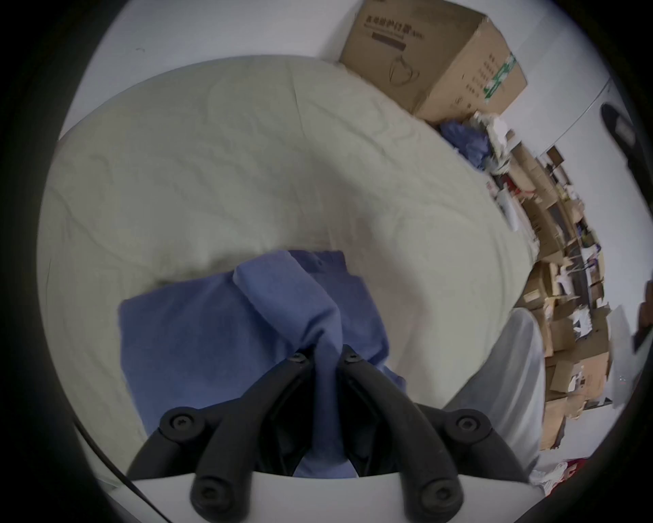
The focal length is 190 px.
How far into the scene is point (393, 295), counting from the camera?
Answer: 20.3 cm
What depth does the camera see point (217, 230) at?
Answer: 17.5 cm
Which of point (381, 307) or point (443, 133) is the shorter distance from the camera?
Answer: point (381, 307)
Okay, point (405, 115) versus point (185, 246): which one's closer to the camera?
Answer: point (185, 246)
What's the z-distance of point (268, 108) from the camera?
Answer: 27.3 cm
So how far is point (268, 108) from point (381, 307)?
Answer: 38.1 cm
Distance between point (217, 230) and point (185, 246) please
Answer: 3.8 cm
